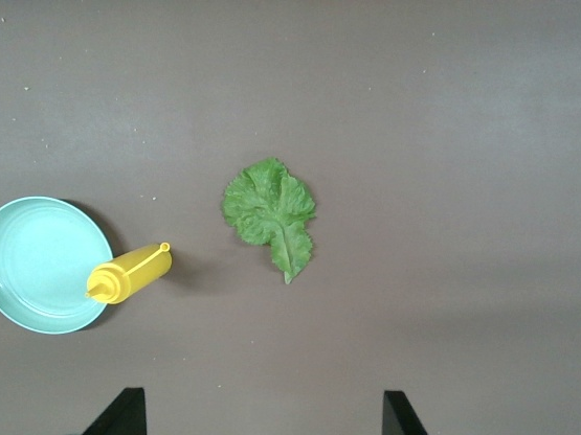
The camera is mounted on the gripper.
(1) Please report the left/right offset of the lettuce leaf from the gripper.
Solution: About 22 millimetres left.
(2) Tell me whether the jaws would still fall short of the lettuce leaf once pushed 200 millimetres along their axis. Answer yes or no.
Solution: Yes.
